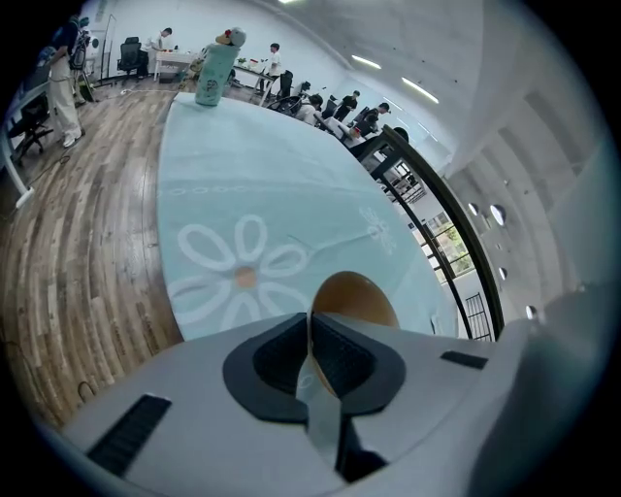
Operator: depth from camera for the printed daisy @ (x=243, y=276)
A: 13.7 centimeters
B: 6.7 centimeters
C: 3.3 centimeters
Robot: A
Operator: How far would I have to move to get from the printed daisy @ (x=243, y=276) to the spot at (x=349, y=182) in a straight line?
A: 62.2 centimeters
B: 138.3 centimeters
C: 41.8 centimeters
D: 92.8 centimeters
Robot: C
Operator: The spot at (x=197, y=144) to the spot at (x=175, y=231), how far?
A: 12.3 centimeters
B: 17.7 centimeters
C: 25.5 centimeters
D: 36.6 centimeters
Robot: B
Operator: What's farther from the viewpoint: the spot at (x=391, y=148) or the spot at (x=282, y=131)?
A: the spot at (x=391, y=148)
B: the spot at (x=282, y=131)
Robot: A
